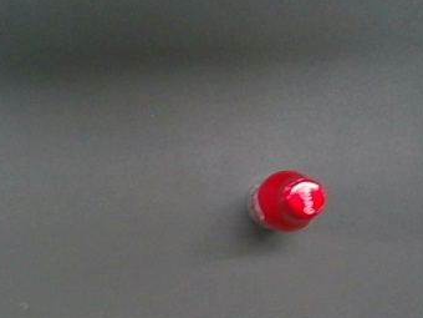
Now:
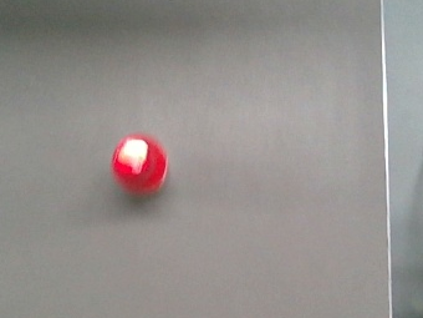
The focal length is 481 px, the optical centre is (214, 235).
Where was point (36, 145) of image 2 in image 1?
[157, 184]
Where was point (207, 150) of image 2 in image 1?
[336, 184]
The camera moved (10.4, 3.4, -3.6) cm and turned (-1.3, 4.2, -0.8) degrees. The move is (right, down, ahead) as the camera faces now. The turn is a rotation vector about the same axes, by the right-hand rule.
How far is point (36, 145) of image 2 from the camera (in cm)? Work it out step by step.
In image 1: (157, 184)
Lens distortion: small
Corrected for the turn = (157, 184) rotated by (1.3, -4.2, 0.8) degrees = (121, 171)
Shift in x = 121 − 36 = 85 px
Pixels from centre = 121 − 214 = -93 px
Depth = (focal length × move right − pixels from centre × move ahead) / shift = (481 × 10.4 − (-93) × (-3.6)) / 85 = (5002.4 − 334.8) / 85 = 4667.6 / 85 = 54.9 cm
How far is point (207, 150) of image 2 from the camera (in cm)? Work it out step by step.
In image 1: (336, 184)
Lens distortion: small
Corrected for the turn = (336, 184) rotated by (1.3, -4.2, 0.8) degrees = (300, 175)
Shift in x = 300 − 207 = 93 px
Pixels from centre = 300 − 214 = 86 px
Depth = (focal length × move right − pixels from centre × move ahead) / shift = (481 × 10.4 − 86 × (-3.6)) / 93 = (5002.4 − (-309.6)) / 93 = 5312 / 93 = 57.1 cm
